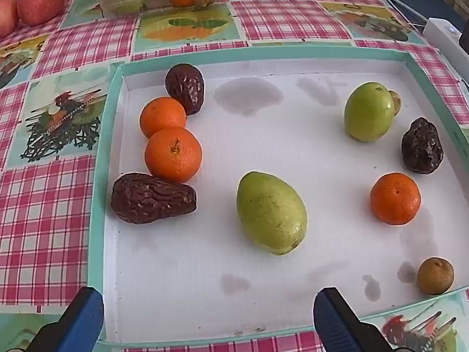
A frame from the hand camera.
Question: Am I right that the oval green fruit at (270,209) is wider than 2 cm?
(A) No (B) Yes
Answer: (B)

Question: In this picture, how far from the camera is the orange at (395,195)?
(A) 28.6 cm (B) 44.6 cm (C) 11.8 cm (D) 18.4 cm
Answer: (D)

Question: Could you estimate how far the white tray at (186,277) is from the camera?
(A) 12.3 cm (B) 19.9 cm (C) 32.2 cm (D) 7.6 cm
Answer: (B)

